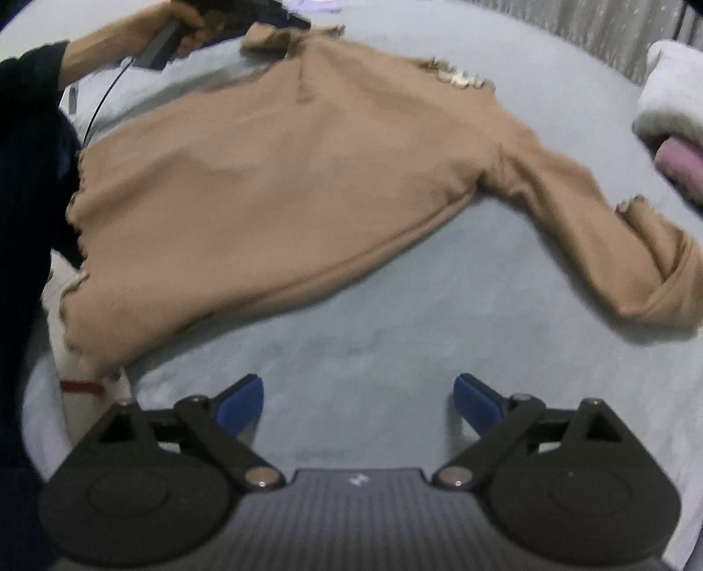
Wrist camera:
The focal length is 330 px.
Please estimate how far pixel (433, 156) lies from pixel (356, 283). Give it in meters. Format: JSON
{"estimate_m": 0.122}
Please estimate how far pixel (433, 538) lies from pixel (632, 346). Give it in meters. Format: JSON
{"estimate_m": 0.227}
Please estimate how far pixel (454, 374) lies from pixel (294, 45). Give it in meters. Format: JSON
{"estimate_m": 0.428}
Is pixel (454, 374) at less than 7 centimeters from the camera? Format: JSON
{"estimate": false}
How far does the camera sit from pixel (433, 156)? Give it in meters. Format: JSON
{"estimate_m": 0.228}
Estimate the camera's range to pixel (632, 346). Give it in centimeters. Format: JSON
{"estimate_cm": 17.2}
